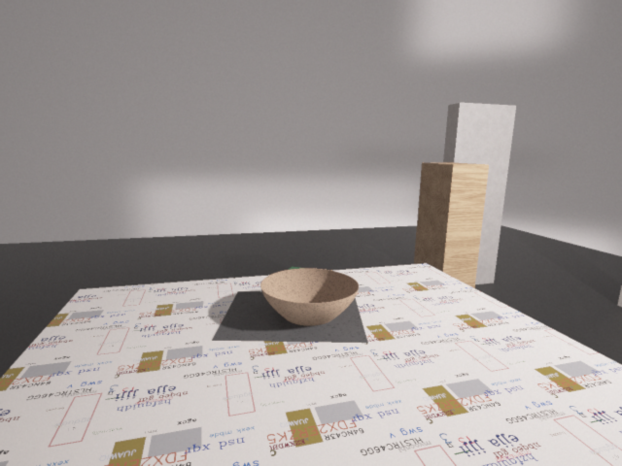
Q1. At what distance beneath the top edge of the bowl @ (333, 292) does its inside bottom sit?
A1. 3 in

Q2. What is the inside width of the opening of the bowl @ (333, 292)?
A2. 9 in

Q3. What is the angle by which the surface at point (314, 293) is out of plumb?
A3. 42 degrees

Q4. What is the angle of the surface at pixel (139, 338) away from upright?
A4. 90 degrees

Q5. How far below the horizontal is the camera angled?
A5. 13 degrees

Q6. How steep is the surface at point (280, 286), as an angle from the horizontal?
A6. 55 degrees

